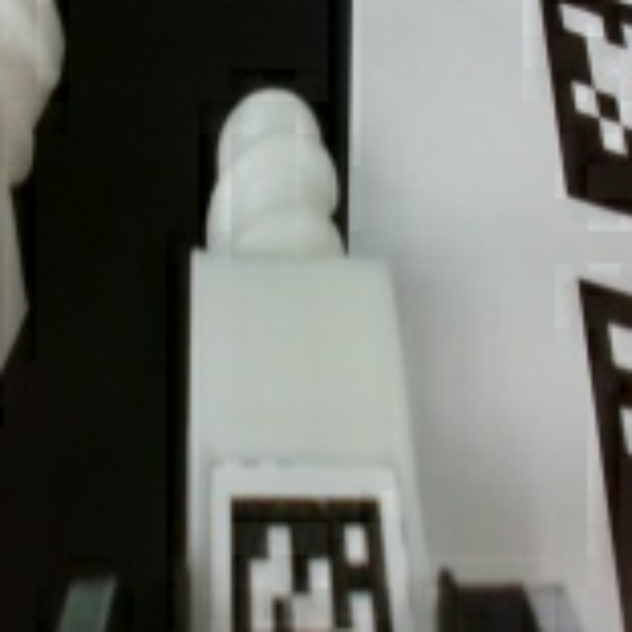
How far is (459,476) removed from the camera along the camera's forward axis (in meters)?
0.13

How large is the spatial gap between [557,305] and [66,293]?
10.5 centimetres

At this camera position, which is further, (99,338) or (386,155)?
(386,155)

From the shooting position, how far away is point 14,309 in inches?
4.42

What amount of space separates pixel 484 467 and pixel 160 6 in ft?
0.32

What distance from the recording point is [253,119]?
102mm

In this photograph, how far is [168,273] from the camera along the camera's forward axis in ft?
0.42

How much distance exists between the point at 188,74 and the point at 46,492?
6.6cm

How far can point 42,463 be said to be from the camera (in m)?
0.11

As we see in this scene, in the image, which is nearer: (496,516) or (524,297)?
(496,516)

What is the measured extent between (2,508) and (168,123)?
60mm

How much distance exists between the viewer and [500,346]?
0.14m

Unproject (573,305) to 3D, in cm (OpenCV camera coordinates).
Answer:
(5.7, -0.1, 14.8)

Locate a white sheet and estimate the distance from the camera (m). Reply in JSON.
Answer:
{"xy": [480, 208], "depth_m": 0.152}

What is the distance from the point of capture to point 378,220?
14.5 cm

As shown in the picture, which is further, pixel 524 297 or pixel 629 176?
pixel 629 176

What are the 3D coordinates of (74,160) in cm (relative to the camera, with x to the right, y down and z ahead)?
(-5.2, -1.9, 13.4)

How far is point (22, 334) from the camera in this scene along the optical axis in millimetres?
117
